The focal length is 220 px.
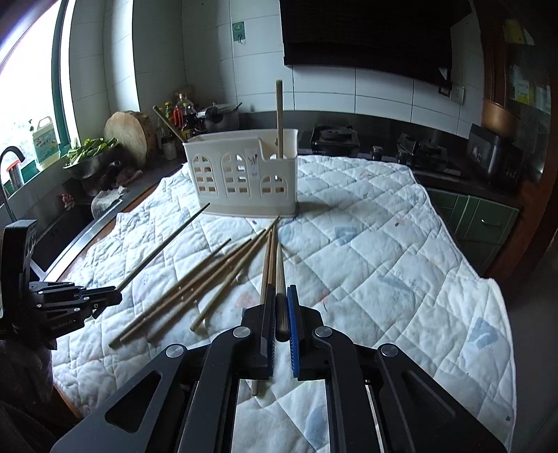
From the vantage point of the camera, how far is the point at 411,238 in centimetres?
31.2

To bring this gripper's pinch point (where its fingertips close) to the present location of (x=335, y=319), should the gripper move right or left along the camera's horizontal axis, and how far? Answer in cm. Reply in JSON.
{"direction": "right", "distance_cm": 6.2}

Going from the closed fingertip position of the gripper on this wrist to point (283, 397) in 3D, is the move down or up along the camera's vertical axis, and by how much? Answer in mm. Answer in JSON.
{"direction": "down", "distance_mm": 109}

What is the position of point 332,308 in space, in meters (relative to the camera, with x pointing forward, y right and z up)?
(0.230, 0.061, -0.081)

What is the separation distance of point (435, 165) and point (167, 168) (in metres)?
1.092

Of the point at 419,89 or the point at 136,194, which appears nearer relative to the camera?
the point at 136,194

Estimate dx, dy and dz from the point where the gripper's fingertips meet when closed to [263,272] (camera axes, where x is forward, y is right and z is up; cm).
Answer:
(14.6, -2.0, -0.9)

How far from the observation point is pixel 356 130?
993 mm

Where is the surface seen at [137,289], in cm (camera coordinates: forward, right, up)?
(25.8, -20.4, -7.5)

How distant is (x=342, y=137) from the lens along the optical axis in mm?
804

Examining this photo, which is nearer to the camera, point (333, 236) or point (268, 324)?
point (268, 324)

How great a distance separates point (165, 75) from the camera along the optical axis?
2.613 ft

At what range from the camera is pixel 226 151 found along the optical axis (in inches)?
12.23

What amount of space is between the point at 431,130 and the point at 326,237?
1.116 metres

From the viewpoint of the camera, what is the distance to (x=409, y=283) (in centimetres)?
24.3

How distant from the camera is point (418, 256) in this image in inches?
10.95

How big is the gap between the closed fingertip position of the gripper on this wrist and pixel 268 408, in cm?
11.8

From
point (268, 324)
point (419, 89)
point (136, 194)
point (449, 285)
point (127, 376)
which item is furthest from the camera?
point (419, 89)

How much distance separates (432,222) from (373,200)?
0.439 ft

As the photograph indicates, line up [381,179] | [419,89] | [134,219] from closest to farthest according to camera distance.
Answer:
[134,219] < [381,179] < [419,89]

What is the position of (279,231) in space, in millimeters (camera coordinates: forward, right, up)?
(346, 2, 9)

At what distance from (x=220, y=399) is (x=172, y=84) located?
1354 millimetres

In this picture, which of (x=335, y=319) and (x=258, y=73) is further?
(x=258, y=73)

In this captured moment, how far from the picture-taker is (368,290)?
244 millimetres

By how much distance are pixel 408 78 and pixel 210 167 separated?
1.147 metres

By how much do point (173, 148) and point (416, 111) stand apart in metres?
1.258

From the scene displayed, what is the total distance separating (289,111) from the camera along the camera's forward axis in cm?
101.5
